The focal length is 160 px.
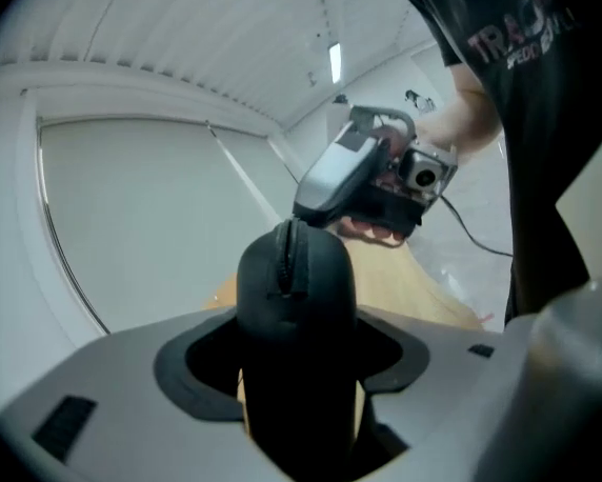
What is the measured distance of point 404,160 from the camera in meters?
0.125

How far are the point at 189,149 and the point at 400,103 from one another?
419.4cm

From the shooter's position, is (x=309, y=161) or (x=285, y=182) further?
(x=309, y=161)

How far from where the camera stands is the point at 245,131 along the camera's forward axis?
229.3cm

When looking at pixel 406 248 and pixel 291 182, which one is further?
pixel 291 182

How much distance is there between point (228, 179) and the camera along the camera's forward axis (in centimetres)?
146.9

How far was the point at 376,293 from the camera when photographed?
47.3 cm

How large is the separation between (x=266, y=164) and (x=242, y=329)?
2.729m

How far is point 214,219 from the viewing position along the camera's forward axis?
43.42 inches

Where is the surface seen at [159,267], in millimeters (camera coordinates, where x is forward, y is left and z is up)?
(634, 707, -150)

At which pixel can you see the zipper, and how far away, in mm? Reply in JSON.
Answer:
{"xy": [288, 261], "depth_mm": 82}

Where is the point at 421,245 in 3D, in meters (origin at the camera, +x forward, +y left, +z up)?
(1.502, -1.298, -0.071)

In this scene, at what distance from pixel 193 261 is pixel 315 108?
4.056 meters

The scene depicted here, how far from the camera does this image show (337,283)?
0.086m

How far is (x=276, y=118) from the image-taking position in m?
2.905

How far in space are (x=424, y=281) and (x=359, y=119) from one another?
455 millimetres

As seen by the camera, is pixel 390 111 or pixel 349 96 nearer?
pixel 390 111

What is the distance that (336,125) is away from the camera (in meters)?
0.138

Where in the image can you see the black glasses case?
(293, 308)
